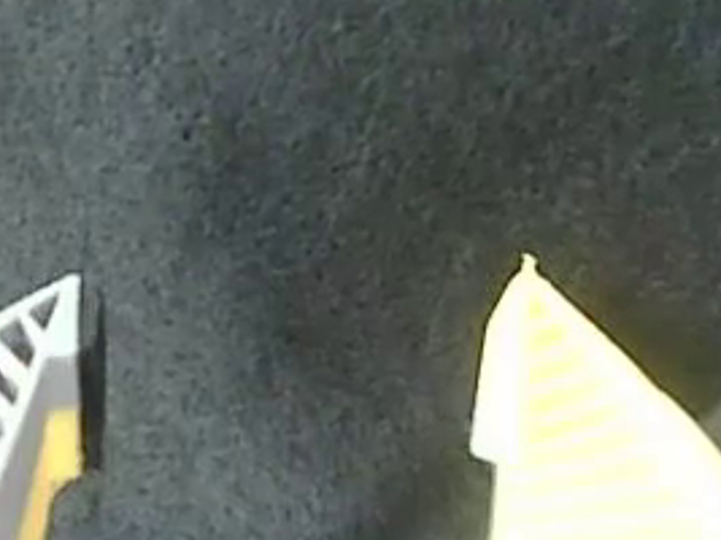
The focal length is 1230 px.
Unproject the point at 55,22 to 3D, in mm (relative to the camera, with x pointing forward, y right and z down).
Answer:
(136, -35, -28)

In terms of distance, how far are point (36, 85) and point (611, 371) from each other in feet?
0.230

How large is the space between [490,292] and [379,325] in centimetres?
1.2

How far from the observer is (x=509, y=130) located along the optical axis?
0.438 ft

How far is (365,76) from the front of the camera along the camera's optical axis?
13.4 cm

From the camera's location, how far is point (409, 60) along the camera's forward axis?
133 millimetres

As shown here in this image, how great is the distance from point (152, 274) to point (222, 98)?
2.2 cm

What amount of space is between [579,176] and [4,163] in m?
0.064

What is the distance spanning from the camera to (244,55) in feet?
0.442

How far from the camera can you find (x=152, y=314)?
142 mm

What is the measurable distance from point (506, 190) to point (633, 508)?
44mm

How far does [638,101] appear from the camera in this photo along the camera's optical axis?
13.2 centimetres

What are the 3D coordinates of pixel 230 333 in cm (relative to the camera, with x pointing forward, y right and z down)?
(14.1, -1.5, 0.7)

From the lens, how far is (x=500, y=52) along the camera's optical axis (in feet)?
0.433

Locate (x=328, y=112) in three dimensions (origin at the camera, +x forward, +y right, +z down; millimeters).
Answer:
(135, -3, -17)

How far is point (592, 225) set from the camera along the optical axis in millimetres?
135

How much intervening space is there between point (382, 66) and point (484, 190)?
0.056 feet

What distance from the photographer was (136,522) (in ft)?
0.482
